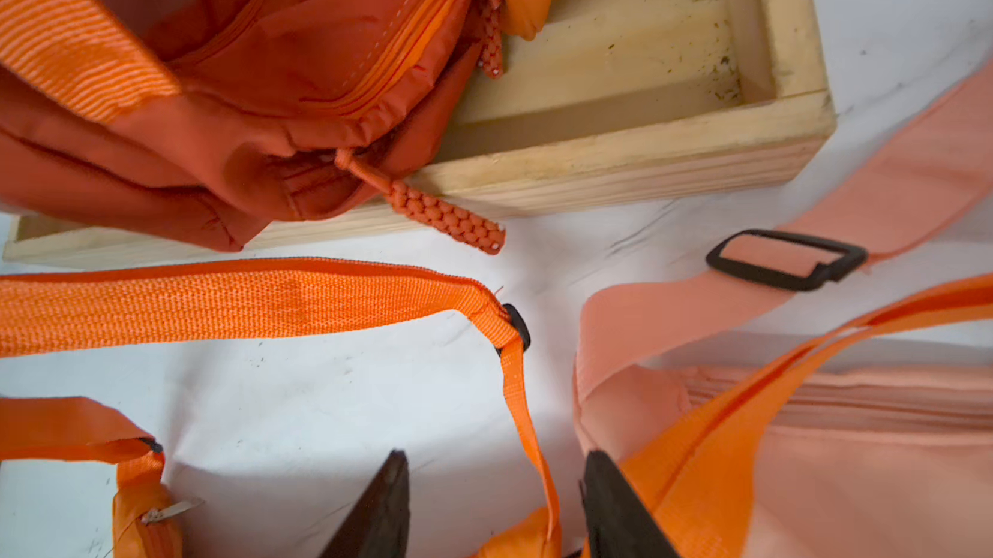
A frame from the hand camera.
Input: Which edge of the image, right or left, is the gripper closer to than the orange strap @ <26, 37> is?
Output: right
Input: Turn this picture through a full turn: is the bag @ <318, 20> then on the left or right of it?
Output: left
